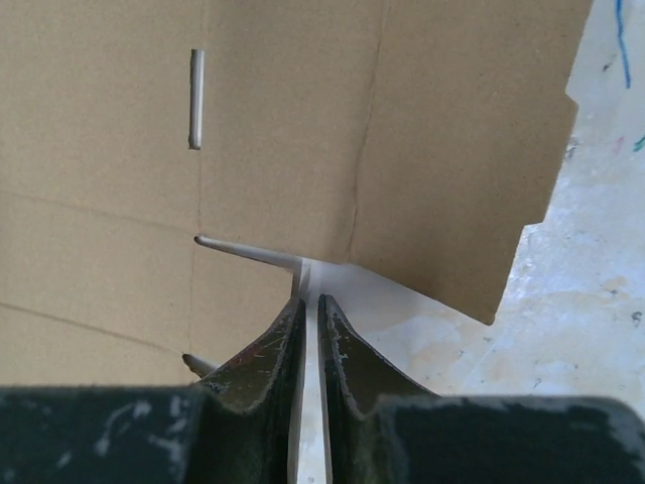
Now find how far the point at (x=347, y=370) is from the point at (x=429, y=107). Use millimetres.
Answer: 77 mm
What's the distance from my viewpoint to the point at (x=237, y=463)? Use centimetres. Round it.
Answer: 4 cm
